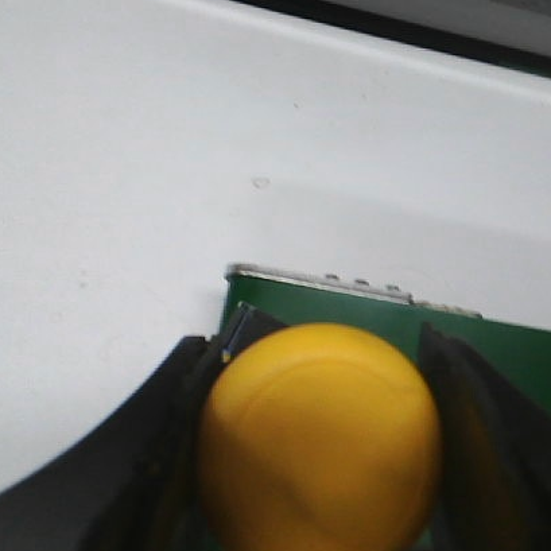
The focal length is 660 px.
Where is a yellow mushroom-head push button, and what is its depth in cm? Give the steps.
Pixel: (319, 437)
Opposite edges: (198, 452), (439, 452)
Apparent span = 439 - 198 = 241 px
True span ≈ 3.7 cm
Distance from the camera = focal length · true span / apparent span = 660 · 3.7 / 241 = 10.1 cm
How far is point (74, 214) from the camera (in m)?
0.342
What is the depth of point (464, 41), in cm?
42.2
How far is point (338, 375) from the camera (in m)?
0.102
